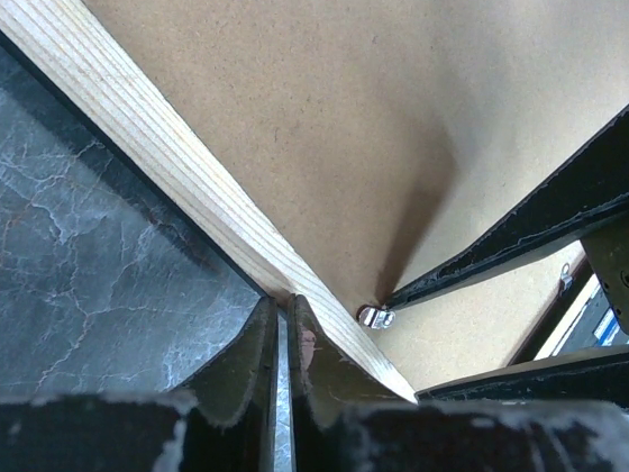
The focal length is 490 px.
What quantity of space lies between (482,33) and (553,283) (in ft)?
0.538

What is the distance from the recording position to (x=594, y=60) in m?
0.237

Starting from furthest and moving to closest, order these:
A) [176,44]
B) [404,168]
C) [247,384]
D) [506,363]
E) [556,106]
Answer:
[506,363]
[556,106]
[404,168]
[176,44]
[247,384]

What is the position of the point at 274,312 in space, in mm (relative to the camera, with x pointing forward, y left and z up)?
(126, 11, -20)

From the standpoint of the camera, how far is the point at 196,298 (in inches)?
5.93

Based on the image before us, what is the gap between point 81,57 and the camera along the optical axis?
95 mm

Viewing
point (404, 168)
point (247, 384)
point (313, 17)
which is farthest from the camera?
point (404, 168)

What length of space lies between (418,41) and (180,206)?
0.099m

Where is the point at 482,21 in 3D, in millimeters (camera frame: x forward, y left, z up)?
(179, -60, 77)

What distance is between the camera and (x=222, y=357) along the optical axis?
3.68 inches

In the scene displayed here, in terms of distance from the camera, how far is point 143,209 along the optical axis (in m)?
0.132

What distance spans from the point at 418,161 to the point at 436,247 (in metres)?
0.042

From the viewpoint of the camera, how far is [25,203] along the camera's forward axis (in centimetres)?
11.3

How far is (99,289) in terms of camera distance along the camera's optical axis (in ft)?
0.427

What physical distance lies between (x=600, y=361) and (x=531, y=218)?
0.142 ft

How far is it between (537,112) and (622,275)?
0.085 metres

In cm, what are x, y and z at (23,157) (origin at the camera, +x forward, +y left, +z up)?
(10.9, 6.8, 1.8)

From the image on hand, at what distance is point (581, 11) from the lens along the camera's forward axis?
0.217 meters

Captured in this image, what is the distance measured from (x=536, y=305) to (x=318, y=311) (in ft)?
0.575

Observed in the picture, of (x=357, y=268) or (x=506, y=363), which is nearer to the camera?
(x=357, y=268)

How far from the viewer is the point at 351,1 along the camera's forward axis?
0.462ft

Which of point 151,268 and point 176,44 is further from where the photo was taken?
point 151,268
